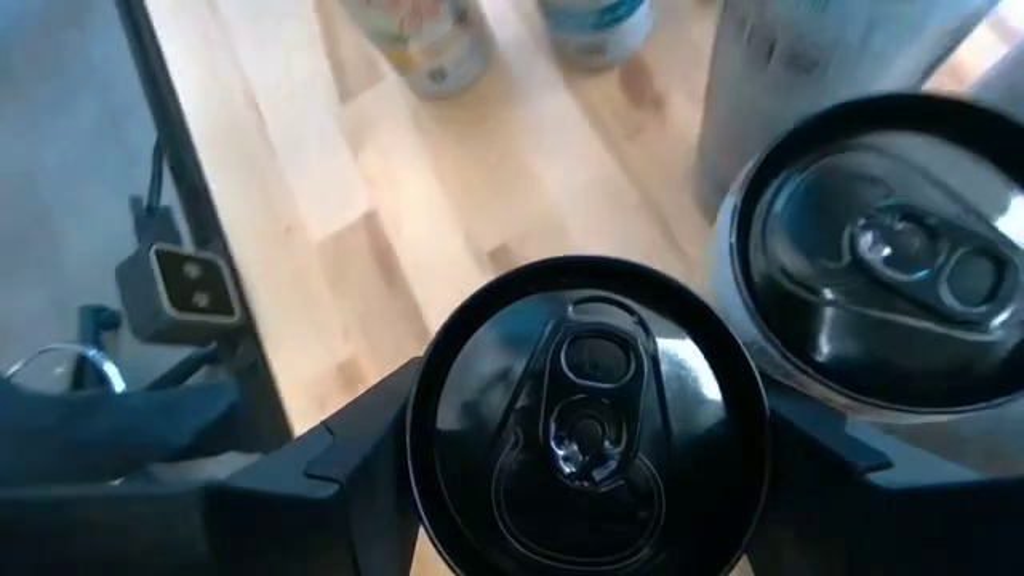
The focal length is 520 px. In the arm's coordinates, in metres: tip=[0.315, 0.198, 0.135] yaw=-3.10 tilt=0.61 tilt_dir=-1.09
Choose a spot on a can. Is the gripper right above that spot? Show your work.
Can: at (584, 407)
Going straight down, the gripper lands at: (571, 375)
Offset right in the picture ≈ 0.008 m
Offset up in the picture ≈ -0.004 m
Picture right, in the arm's axes = (cos(yaw), sin(yaw)) = (cos(-3.10), sin(-3.10)) = (-0.999, -0.042)
Picture up, in the arm's axes = (-sin(yaw), cos(yaw)) = (0.042, -0.999)
Move = offset right * picture right + offset up * picture up = 0.008 * (-0.999, -0.042) + (-0.004) * (0.042, -0.999) = (-0.008, 0.004) m
New position = tip + move = (0.315, 0.198) + (-0.008, 0.004) = (0.307, 0.202) m
Length of the move = sqrt((-0.008)^2 + 0.004^2) = 0.009 m
Lined up (within 0.02 m)? 0.009 < 0.02, so yes
